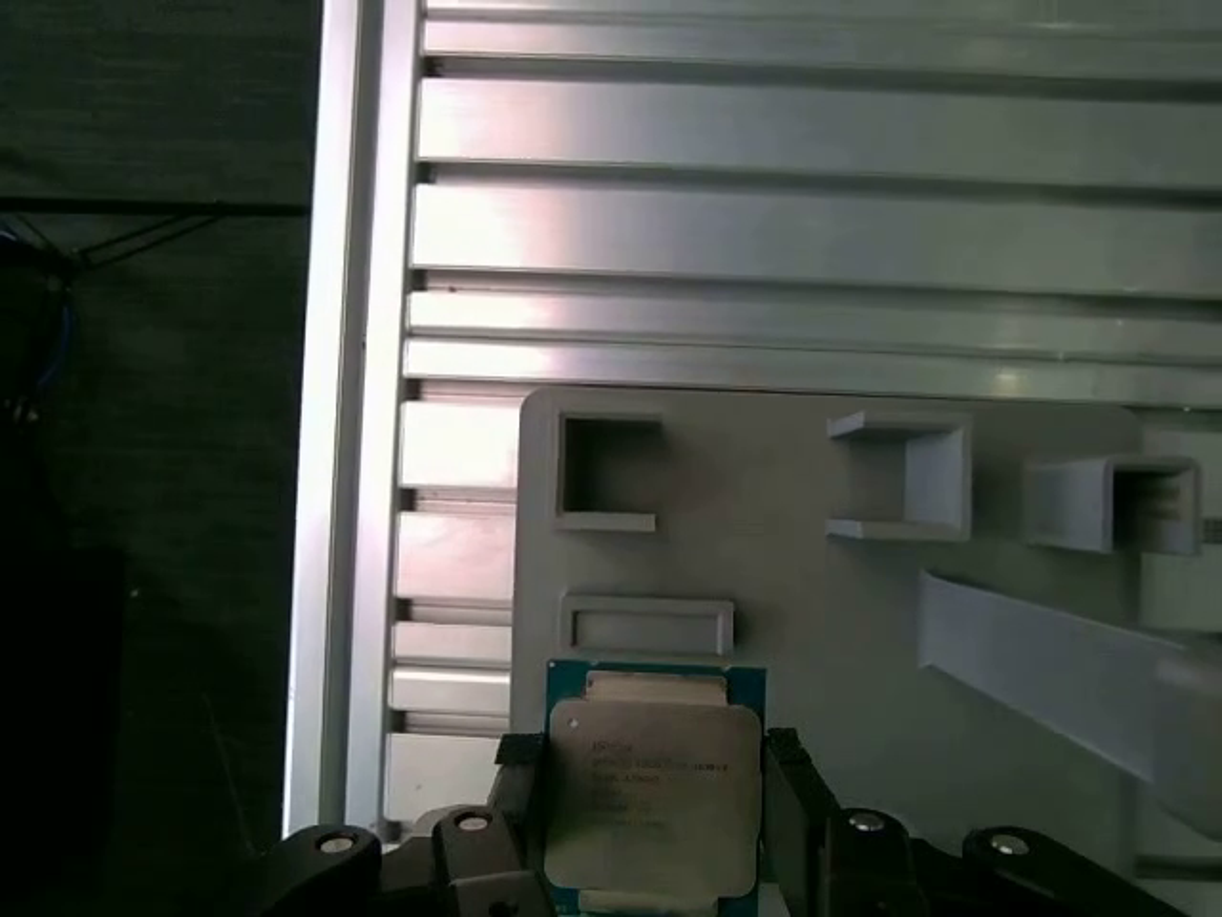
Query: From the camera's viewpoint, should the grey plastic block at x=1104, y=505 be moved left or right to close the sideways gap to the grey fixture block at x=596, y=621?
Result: left
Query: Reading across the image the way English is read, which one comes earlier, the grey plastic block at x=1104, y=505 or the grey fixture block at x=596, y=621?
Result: the grey fixture block
